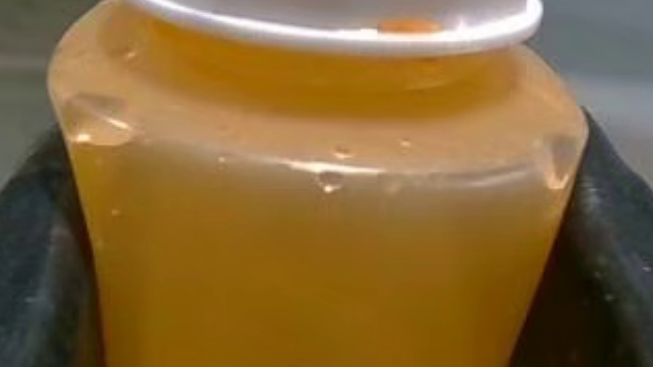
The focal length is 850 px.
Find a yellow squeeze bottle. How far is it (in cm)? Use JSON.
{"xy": [324, 148], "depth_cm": 6.0}
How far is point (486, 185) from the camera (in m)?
0.061
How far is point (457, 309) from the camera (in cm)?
6.6
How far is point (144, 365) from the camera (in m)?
0.070
